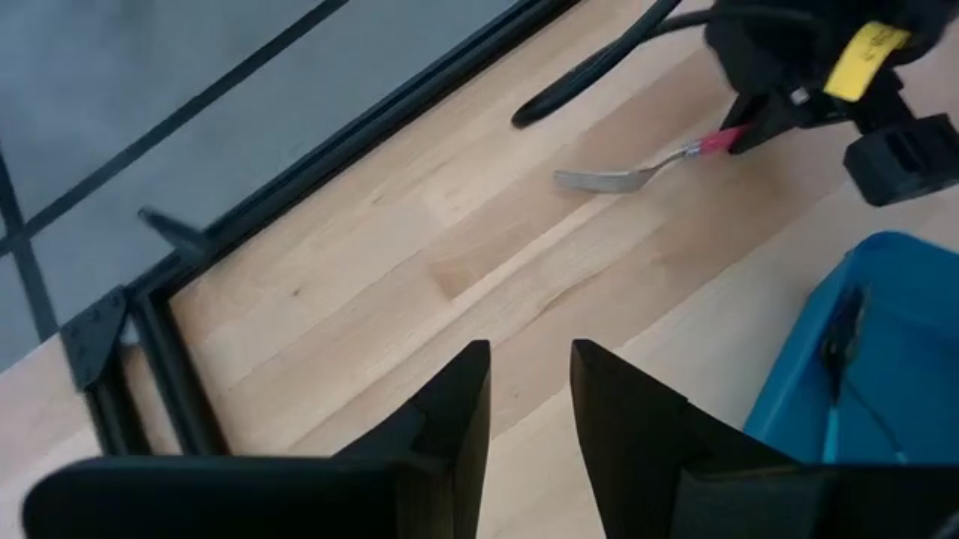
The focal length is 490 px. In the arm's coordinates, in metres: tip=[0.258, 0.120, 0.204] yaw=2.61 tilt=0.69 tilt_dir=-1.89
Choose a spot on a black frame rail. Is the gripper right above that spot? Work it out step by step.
Black frame rail: pixel (138, 301)
Where the gripper would land: (557, 411)
Gap right in the picture ≈ -0.318 m
Gap up in the picture ≈ 0.083 m
Picture right, in the arm's axes = (cos(yaw), sin(yaw)) = (cos(2.61), sin(2.61)) = (-0.862, 0.507)
Picture up, in the arm's axes = (-sin(yaw), cos(yaw)) = (-0.507, -0.862)
Move = gap right · picture right + gap up · picture up = -0.318 · (-0.862, 0.507) + 0.083 · (-0.507, -0.862) = (0.232, -0.233) m
New position = tip + move = (0.258, 0.120) + (0.232, -0.233) = (0.490, -0.113) m
Length of the move = √(0.232² + (-0.233)²) = 0.329 m
Lined up (within 0.02 m)? 0.329 ≥ 0.02, so no
